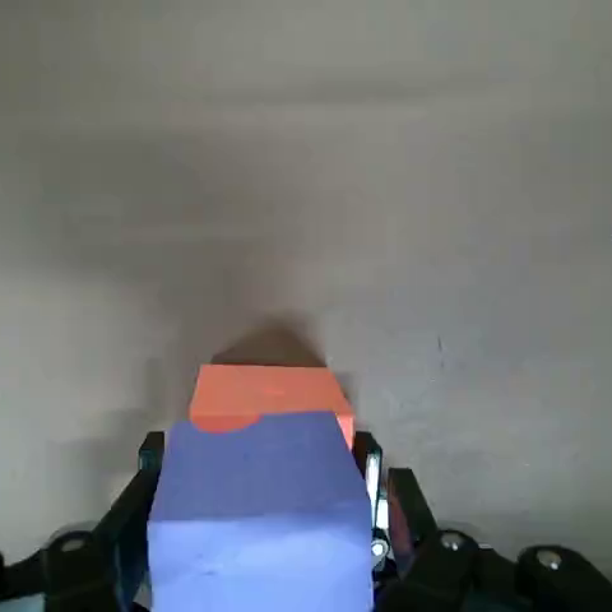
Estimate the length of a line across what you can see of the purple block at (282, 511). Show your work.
True span ~ 5.2 cm
Endpoints: (151, 511), (369, 511)
Span in the image = 369 - 151 = 218 px
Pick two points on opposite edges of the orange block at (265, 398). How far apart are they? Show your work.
True span ~ 6.0 cm
Endpoints: (195, 391), (351, 408)
Span in the image = sqrt((351 - 195)**2 + (408 - 391)**2) = 157 px
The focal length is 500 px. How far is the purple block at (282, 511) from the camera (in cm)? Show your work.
Depth = focal length * true span / span in the image = 500 * 5.2 / 218 = 11.9 cm
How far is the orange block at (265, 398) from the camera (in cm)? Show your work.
Depth = focal length * true span / span in the image = 500 * 6.0 / 157 = 19.1 cm
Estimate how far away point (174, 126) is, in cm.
21.9
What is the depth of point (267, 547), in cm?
11.6
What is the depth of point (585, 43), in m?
0.224
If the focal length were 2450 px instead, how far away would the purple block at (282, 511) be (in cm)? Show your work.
Depth = focal length * true span / span in the image = 2450 * 5.2 / 218 = 58.4 cm
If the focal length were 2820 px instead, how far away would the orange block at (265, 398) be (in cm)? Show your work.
Depth = focal length * true span / span in the image = 2820 * 6.0 / 157 = 107.8 cm
